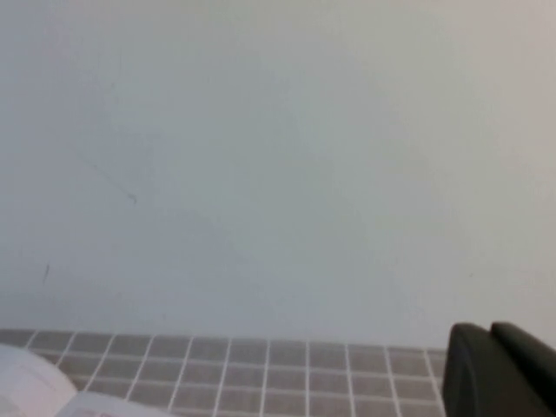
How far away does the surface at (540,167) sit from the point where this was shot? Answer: 54.4 centimeters
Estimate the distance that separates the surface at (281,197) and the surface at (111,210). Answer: 19.0 centimeters
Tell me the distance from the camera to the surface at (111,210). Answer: 58.9 centimeters
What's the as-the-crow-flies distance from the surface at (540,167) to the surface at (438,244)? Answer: 13.0 centimeters
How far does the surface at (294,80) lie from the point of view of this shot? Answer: 51.4 centimeters
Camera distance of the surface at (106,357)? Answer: 62.1 centimeters
